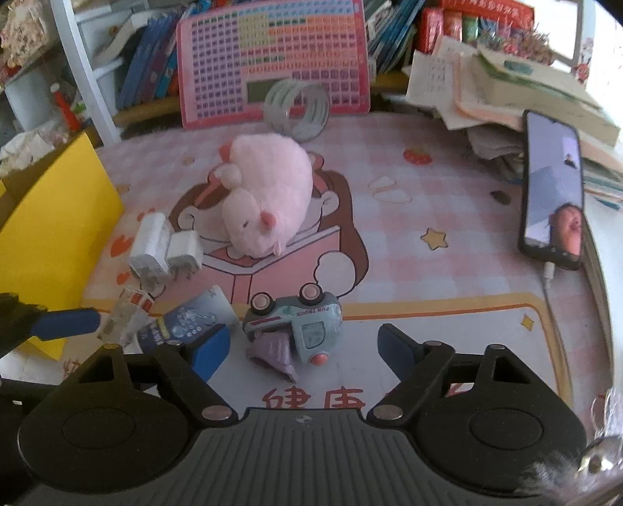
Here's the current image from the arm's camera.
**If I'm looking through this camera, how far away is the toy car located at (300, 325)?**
6.4 inches.

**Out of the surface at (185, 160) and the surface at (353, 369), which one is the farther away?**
The surface at (185, 160).

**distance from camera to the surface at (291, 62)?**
14.9 inches.

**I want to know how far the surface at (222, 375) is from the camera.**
7.3 inches.

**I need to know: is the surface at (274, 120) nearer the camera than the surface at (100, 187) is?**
No.

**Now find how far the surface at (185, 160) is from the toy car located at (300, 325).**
12.8 inches.

